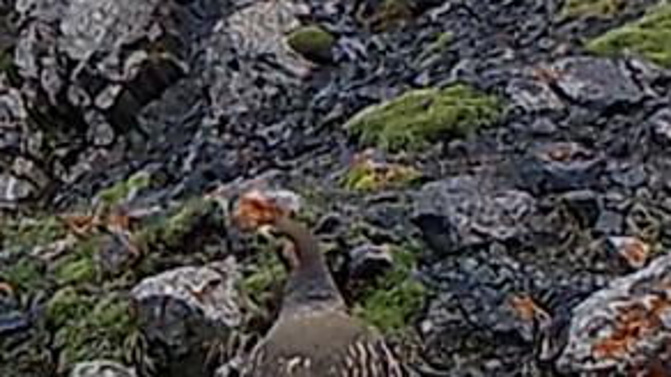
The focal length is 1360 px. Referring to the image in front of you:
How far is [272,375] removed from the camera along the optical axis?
8668 mm

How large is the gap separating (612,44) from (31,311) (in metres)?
8.70

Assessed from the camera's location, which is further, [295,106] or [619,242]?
[295,106]

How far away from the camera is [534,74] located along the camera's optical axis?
17478 mm

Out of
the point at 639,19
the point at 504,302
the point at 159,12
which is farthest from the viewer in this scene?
the point at 159,12

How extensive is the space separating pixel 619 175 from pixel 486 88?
410 cm

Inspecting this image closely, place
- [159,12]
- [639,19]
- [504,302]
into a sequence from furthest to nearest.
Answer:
[159,12] → [639,19] → [504,302]

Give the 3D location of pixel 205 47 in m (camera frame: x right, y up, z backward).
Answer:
(-2.21, 2.41, -22.95)

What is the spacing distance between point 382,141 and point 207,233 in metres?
4.25

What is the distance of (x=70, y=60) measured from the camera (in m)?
22.7

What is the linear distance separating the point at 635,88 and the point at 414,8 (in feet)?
25.5

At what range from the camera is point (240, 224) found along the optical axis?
1290cm

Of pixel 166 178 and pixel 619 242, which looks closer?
pixel 619 242

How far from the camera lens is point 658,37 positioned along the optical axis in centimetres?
1772

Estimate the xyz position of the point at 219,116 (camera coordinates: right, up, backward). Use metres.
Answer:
(-1.81, 1.13, -21.09)

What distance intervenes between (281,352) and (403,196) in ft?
17.6

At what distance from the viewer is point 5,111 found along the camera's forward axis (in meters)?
21.8

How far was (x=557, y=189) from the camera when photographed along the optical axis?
13.8 metres

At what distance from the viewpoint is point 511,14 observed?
2171cm

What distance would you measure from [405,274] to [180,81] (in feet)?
37.4

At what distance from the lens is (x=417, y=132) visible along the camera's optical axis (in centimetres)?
1658

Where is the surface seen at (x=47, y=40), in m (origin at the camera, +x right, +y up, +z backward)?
(-4.91, 2.52, -22.82)
